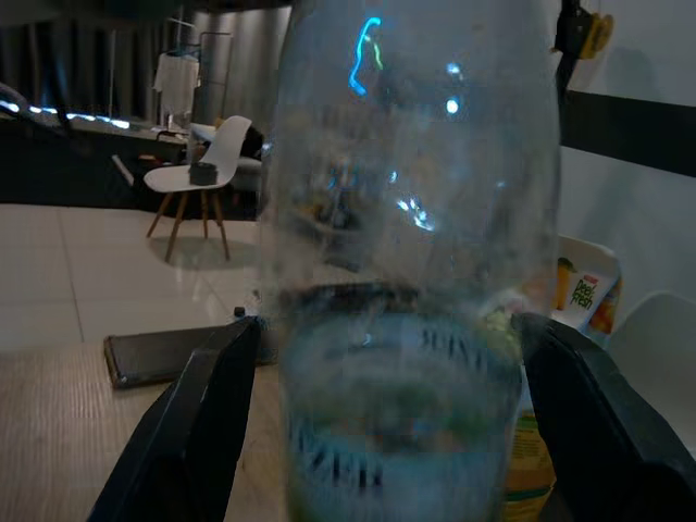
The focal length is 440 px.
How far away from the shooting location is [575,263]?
0.865ft

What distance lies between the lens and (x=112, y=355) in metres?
0.41

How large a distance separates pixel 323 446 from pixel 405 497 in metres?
0.02

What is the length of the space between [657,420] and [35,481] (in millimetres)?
358

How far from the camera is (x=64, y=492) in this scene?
289 millimetres

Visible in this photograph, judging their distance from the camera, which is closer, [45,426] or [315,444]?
[315,444]

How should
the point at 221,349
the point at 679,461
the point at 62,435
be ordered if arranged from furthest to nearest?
the point at 62,435 > the point at 221,349 > the point at 679,461

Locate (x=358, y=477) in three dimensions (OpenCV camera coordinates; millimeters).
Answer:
(2, 39, 77)

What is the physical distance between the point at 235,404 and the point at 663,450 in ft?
0.24

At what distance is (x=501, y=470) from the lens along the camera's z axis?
0.278 feet

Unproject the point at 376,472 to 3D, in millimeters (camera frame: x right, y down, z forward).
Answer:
(5, 38, 77)

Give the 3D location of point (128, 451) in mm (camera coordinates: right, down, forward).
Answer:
(-32, 29, 66)

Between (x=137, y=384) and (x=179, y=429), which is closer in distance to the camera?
(x=179, y=429)

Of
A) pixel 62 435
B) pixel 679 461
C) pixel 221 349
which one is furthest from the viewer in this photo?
pixel 62 435

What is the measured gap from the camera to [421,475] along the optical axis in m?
0.07

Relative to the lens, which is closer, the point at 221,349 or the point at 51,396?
the point at 221,349

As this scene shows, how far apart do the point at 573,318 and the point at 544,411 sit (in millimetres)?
184

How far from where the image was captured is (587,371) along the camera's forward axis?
0.255 ft

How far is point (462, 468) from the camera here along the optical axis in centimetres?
7.5

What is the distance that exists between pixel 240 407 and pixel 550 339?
0.06m

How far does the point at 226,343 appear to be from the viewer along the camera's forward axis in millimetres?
88

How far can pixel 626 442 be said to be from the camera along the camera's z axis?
0.07 m

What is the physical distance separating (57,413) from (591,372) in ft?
1.29
